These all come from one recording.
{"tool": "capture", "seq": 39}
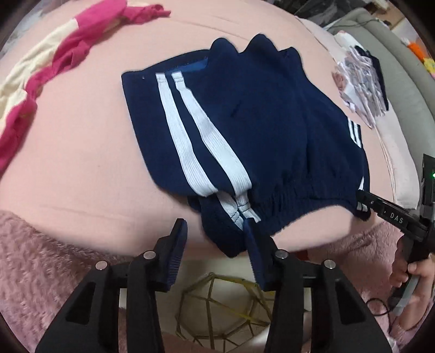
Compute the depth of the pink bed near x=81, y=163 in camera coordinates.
Looks like 106 millimeters.
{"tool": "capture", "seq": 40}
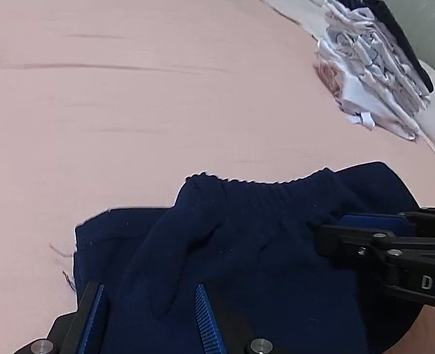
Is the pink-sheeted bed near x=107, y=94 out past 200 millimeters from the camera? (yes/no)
Yes
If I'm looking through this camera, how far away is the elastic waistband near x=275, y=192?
178 millimeters.
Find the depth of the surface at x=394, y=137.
I'd say 412 millimeters.
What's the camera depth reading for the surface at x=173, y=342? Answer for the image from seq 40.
Around 104 millimeters.
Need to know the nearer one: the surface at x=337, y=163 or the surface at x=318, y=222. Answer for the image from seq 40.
The surface at x=318, y=222 is closest.
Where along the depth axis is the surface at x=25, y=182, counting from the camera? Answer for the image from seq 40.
The surface at x=25, y=182 sits about 160 millimeters away.
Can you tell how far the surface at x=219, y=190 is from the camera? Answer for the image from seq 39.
Close to 111 millimeters.
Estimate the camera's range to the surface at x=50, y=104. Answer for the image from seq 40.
222 millimeters or so.
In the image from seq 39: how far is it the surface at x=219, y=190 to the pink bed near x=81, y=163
Around 114 millimeters, point to point.
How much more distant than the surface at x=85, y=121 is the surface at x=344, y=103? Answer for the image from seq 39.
It's 184 millimeters farther away.
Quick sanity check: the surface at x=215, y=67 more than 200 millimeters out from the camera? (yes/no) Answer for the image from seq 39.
No
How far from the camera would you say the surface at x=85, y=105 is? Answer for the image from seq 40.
Roughly 233 millimeters from the viewpoint.
